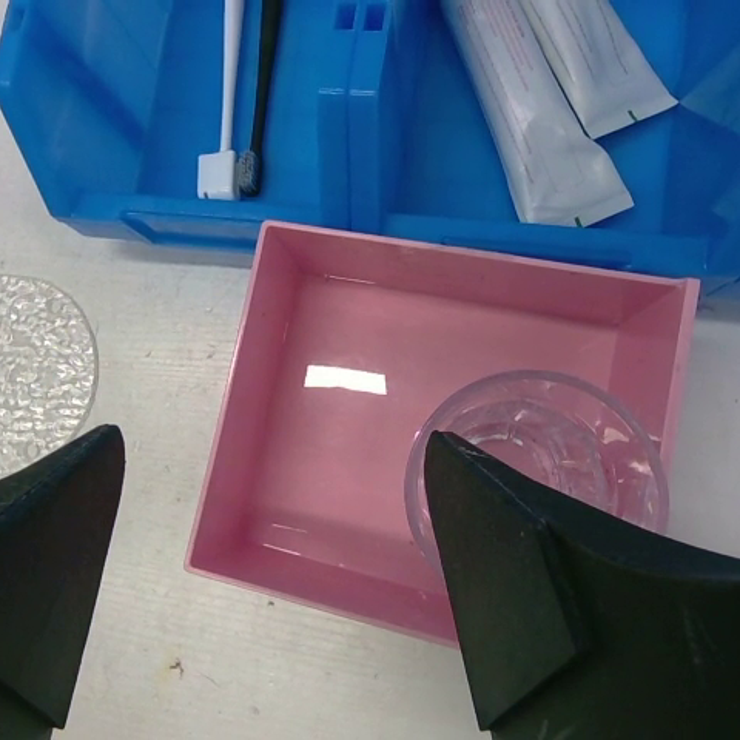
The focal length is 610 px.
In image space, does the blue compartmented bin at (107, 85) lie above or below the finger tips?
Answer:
above
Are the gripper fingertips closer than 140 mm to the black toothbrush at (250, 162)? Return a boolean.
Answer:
false
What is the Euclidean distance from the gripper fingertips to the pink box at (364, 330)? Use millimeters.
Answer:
171 mm
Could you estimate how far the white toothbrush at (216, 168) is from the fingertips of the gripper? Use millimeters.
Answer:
217 mm
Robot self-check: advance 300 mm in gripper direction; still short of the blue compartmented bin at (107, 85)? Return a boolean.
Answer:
false
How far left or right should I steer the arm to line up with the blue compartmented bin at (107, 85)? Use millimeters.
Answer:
88 mm left
